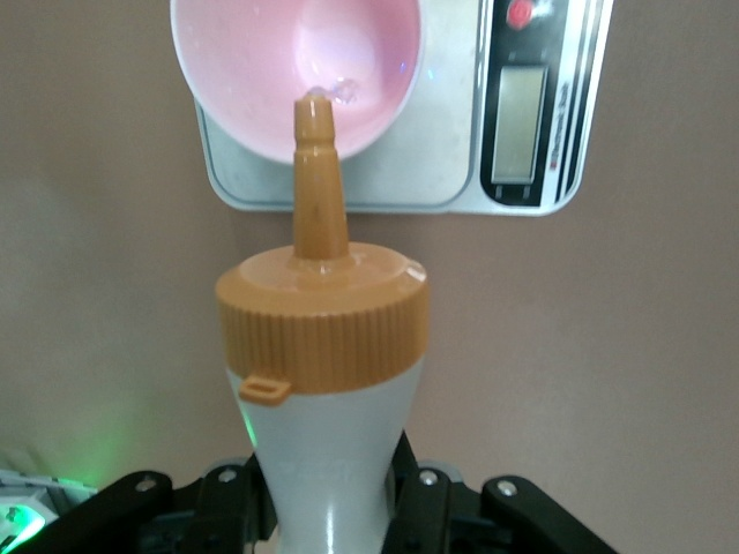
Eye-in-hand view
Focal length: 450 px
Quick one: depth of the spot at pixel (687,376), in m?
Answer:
Roughly 0.290m.
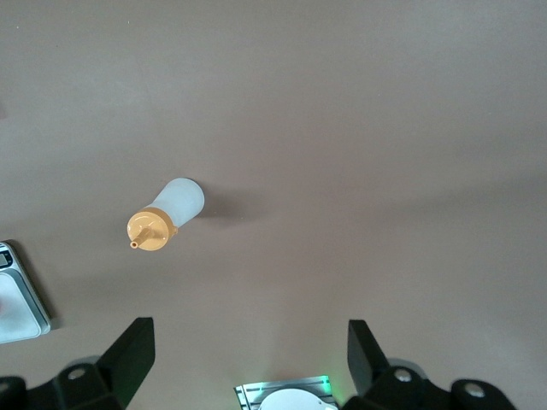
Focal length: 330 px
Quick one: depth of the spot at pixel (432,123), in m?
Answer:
Roughly 0.498m.
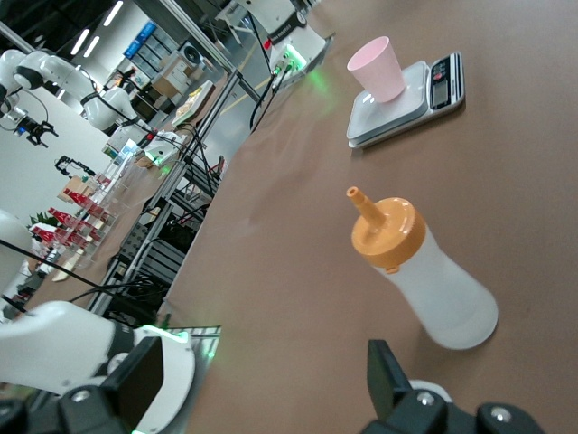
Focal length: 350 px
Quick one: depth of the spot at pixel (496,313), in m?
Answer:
Roughly 0.312m.
